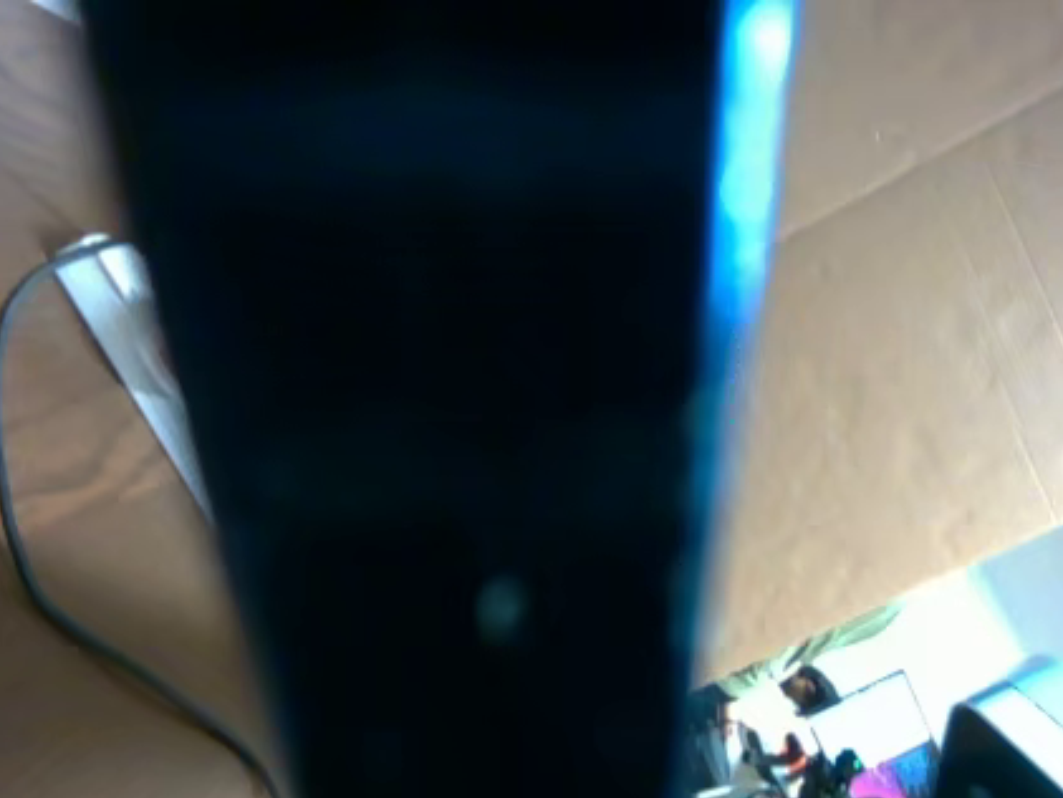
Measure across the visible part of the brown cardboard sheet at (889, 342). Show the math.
True size ≈ 50.7 cm
Edge pixels: (790, 97), (976, 558)
Apparent size = sqrt((976 - 790)^2 + (558 - 97)^2) = 497 px
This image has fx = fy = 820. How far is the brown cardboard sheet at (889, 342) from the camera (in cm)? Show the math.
Depth = focal length * true size / apparent size = 820 * 50.7 / 497 = 83.6 cm
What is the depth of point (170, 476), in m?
0.472
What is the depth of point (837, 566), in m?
0.878
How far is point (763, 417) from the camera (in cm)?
84.7
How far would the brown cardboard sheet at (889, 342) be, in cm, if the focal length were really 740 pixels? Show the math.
Depth = focal length * true size / apparent size = 740 * 50.7 / 497 = 75.5 cm
